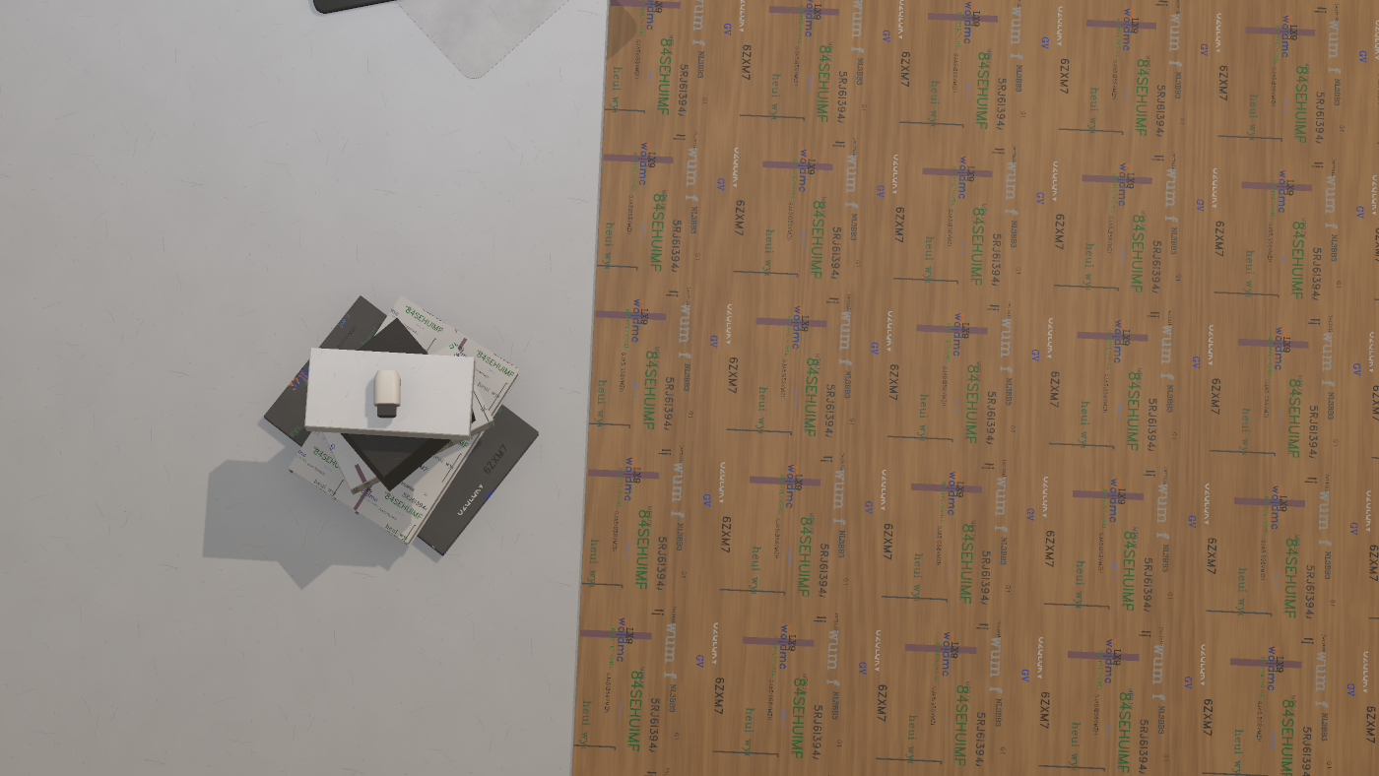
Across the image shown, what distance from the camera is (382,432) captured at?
399.4 cm

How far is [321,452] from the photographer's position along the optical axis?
4123 millimetres

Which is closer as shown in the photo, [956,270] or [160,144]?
[160,144]

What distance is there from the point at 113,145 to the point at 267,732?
1.854 ft

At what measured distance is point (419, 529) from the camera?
413.6 centimetres

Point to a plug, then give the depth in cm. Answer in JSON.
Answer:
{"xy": [387, 393], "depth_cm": 396.9}

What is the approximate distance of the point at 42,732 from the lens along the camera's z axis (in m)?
4.12

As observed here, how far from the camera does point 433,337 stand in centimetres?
414.2

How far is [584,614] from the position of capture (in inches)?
193.26

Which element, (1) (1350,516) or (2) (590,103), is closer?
(2) (590,103)

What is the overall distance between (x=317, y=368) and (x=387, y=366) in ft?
0.20

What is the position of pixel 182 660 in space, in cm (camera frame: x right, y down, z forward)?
(-46.0, 24.7, 413.0)

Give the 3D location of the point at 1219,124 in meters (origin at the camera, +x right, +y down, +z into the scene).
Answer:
(0.583, -0.290, 5.003)

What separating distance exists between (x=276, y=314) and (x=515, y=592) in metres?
0.34

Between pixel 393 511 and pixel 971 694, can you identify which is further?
pixel 971 694

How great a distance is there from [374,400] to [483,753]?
0.36m

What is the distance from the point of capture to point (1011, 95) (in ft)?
16.43

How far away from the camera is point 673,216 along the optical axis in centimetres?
498.4
